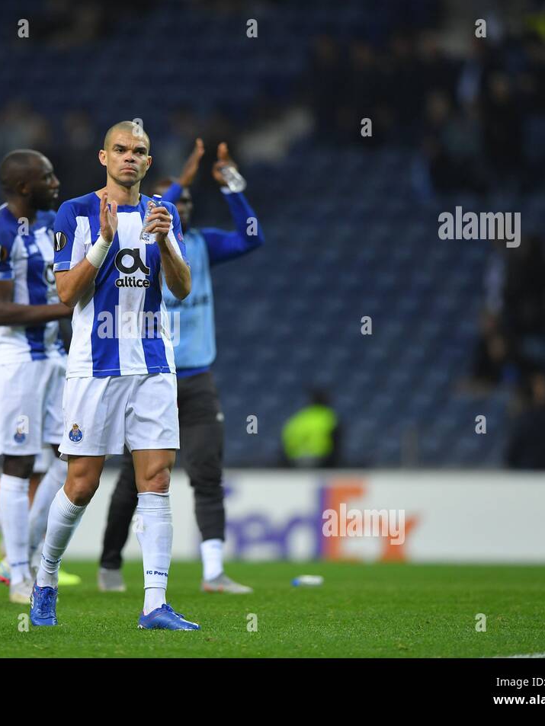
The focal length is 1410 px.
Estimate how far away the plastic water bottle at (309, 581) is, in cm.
971.1
